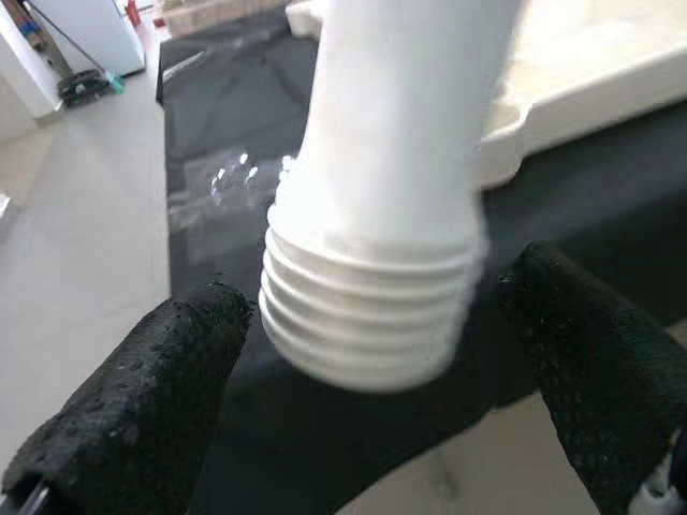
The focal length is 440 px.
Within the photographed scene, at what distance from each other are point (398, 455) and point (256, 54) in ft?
1.83

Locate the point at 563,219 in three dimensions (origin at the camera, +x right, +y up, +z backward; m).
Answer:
(0.116, 0.021, -0.242)

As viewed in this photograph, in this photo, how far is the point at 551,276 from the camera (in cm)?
8.4

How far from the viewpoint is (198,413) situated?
2.89 inches

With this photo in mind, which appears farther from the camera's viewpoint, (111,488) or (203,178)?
(203,178)

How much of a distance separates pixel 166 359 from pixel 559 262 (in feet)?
0.24

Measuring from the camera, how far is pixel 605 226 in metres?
0.24

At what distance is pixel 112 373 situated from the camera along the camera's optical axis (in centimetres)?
6.2

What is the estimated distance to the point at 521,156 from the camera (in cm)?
26.0

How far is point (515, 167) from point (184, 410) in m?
0.24

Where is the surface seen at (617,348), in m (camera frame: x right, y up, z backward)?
(0.039, -0.013, -0.065)

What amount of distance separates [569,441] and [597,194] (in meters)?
0.21

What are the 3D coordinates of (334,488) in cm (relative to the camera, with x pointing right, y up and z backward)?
(-1.0, -13.2, -25.0)

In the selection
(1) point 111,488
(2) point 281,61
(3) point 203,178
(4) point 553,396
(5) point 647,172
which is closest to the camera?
(1) point 111,488

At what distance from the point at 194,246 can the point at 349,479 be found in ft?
0.57

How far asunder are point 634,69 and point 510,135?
9.7 cm

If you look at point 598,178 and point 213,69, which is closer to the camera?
point 598,178

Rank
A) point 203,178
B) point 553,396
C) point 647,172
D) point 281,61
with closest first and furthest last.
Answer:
point 553,396, point 647,172, point 203,178, point 281,61

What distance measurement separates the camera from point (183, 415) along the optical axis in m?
0.07

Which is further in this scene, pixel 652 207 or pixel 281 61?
pixel 281 61

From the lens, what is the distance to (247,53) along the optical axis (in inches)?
24.71

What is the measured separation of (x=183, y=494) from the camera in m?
0.07

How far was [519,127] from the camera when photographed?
24.5 centimetres
